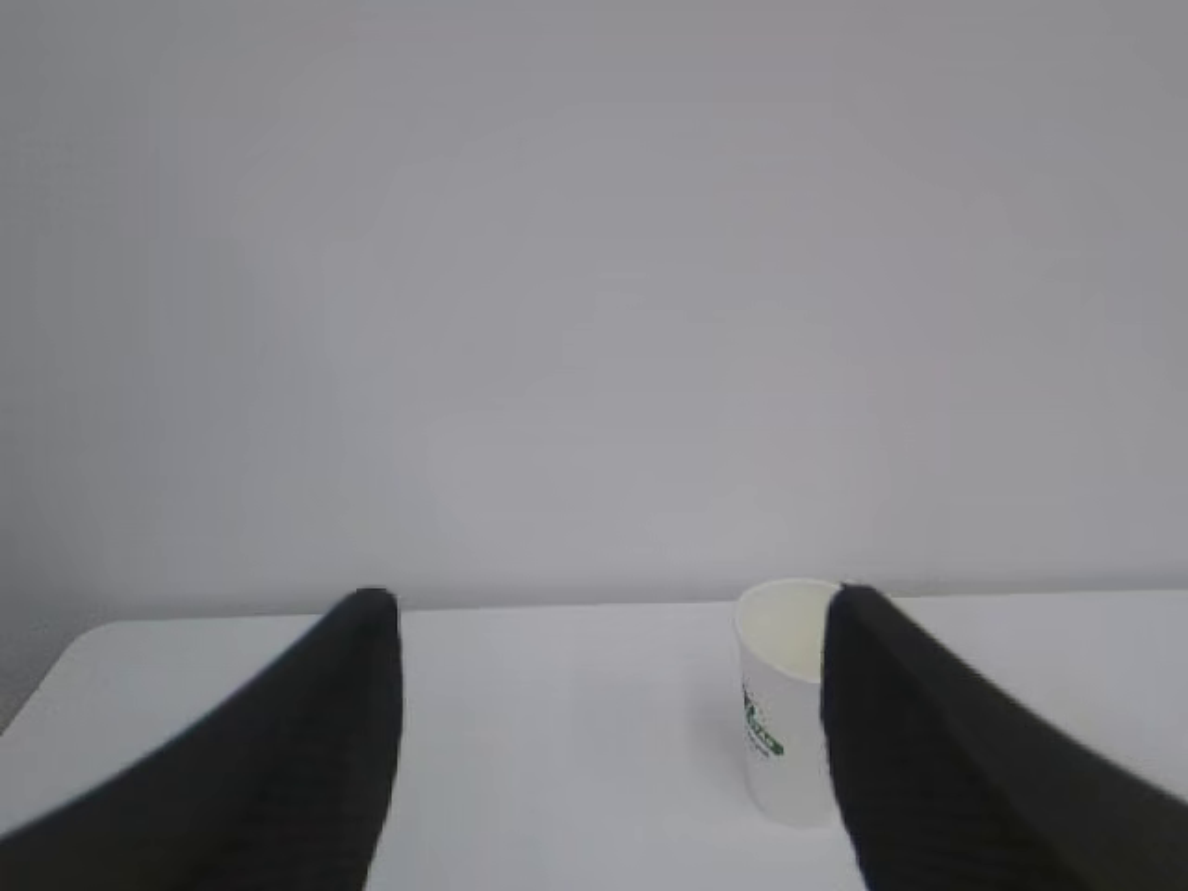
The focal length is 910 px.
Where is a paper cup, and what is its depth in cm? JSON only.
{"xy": [784, 695], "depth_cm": 46.6}
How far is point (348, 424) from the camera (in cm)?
65.3
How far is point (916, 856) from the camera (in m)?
0.091
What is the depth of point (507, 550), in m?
0.705
